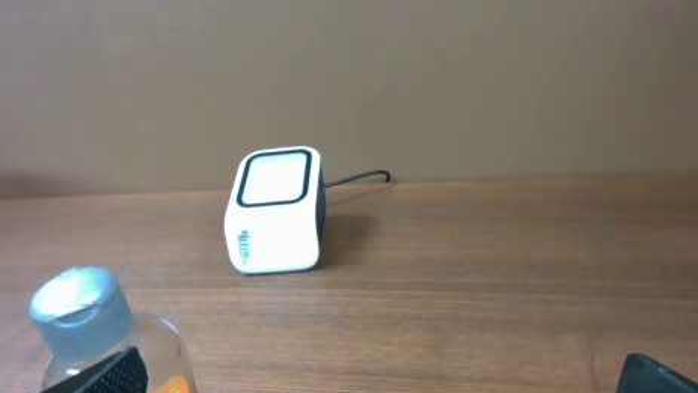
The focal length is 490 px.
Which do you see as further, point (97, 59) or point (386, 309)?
point (97, 59)

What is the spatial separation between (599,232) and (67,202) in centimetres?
72.0

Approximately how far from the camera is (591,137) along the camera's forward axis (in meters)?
0.56

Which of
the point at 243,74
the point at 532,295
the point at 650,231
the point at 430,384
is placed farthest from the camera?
the point at 243,74

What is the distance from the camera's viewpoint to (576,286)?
393 millimetres

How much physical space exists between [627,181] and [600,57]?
147 millimetres

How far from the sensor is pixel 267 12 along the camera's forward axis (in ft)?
1.90

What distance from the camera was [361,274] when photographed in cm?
45.9

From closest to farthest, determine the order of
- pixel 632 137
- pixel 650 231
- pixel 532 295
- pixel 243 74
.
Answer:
1. pixel 532 295
2. pixel 650 231
3. pixel 632 137
4. pixel 243 74

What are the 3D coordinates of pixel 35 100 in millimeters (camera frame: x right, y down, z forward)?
(-435, -135, 708)

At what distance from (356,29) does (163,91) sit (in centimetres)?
27.3

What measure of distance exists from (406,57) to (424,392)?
1.244 feet

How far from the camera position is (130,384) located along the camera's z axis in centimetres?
9.2

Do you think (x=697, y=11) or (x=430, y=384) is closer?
(x=430, y=384)

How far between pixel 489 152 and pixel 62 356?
20.04 inches

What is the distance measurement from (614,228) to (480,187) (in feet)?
0.54

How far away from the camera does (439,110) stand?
584 millimetres

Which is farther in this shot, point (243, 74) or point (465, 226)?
point (243, 74)

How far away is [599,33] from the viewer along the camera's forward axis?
504mm

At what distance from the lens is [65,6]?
0.63 meters

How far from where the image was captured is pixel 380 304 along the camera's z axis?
1.358 ft

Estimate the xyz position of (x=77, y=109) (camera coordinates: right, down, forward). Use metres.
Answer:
(-0.374, -0.121, 0.700)

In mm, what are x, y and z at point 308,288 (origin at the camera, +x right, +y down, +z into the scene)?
(-36, 85, 454)
